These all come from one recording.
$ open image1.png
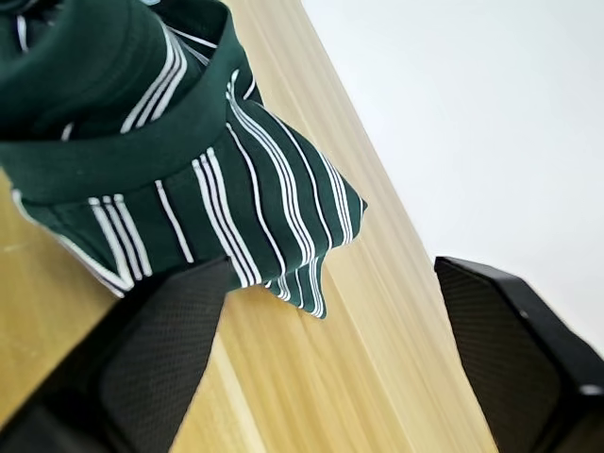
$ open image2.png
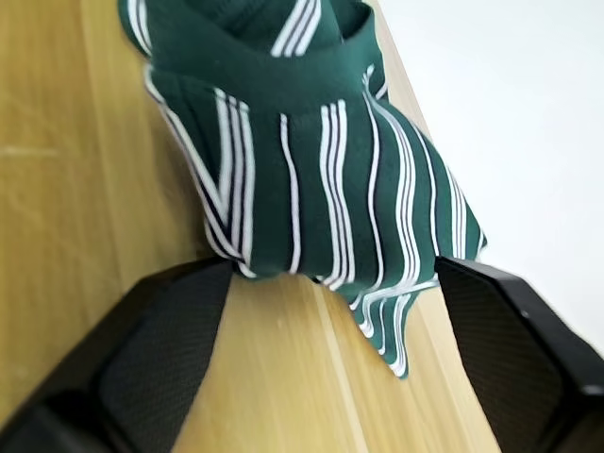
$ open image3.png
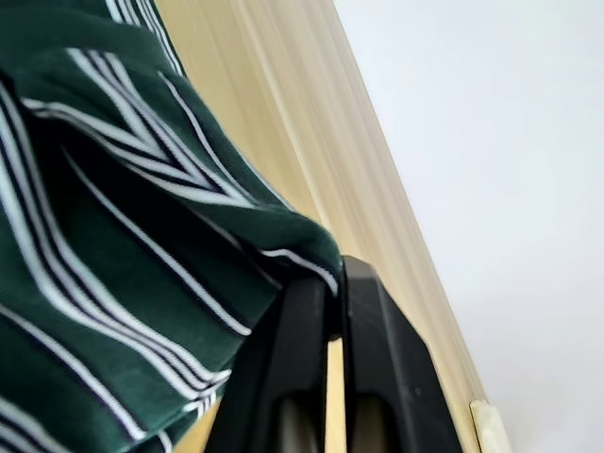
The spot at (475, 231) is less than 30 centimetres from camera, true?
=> no
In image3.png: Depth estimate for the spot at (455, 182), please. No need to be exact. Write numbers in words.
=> fifty-two centimetres
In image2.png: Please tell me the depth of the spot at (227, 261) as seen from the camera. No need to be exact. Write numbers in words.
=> eight centimetres
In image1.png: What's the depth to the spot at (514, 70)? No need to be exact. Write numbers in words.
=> fifty-four centimetres
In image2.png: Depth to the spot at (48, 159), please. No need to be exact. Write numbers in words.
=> nine centimetres
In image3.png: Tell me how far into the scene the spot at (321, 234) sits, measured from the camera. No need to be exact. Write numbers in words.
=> eight centimetres
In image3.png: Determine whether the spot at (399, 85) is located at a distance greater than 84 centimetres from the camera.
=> no
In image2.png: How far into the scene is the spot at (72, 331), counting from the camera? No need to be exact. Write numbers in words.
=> eight centimetres
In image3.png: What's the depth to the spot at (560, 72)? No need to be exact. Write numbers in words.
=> forty-two centimetres
